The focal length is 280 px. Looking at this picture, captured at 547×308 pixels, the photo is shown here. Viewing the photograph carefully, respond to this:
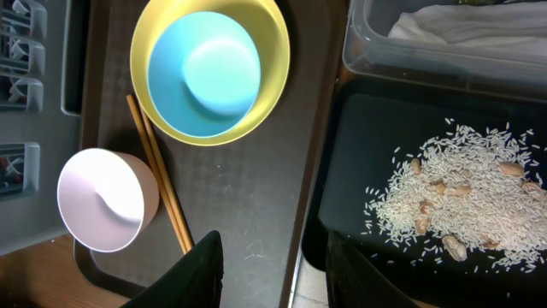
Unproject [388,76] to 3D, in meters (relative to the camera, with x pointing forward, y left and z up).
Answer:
(0.273, -0.116, 0.075)

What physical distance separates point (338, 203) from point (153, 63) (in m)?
0.240

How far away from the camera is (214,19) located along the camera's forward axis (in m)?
0.270

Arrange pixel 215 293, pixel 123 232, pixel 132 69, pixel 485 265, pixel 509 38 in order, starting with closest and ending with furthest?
pixel 215 293
pixel 509 38
pixel 485 265
pixel 132 69
pixel 123 232

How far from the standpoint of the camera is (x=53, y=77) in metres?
0.314

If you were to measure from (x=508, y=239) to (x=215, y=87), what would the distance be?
1.075 feet

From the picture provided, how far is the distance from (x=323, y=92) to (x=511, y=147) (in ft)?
0.593

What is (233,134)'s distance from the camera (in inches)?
11.88

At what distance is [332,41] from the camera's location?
28.2cm

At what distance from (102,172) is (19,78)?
0.129 m

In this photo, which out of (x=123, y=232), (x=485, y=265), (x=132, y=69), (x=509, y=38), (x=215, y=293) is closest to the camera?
(x=215, y=293)

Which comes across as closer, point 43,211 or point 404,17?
point 404,17

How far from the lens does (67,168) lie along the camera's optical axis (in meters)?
0.321

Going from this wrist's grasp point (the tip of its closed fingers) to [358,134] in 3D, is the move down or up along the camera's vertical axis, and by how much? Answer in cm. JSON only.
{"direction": "up", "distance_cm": 5.3}

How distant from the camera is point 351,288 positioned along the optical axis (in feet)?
0.212

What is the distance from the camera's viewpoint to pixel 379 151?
0.282 metres

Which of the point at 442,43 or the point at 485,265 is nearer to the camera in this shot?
the point at 442,43

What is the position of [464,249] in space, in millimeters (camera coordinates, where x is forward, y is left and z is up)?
(267, -188, -94)

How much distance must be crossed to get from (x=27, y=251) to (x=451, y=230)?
566mm

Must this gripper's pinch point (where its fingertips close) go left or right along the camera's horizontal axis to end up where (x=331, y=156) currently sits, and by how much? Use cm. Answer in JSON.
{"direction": "right", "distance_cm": 6.4}

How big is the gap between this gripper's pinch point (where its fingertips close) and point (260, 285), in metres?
0.261

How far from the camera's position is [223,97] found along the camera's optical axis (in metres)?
0.311

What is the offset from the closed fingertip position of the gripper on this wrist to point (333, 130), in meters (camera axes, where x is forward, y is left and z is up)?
(0.195, -0.066, 0.058)

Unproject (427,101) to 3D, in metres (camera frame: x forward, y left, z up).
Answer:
(0.267, -0.152, 0.050)

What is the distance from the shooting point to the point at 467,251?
271 mm

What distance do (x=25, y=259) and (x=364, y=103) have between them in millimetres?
528
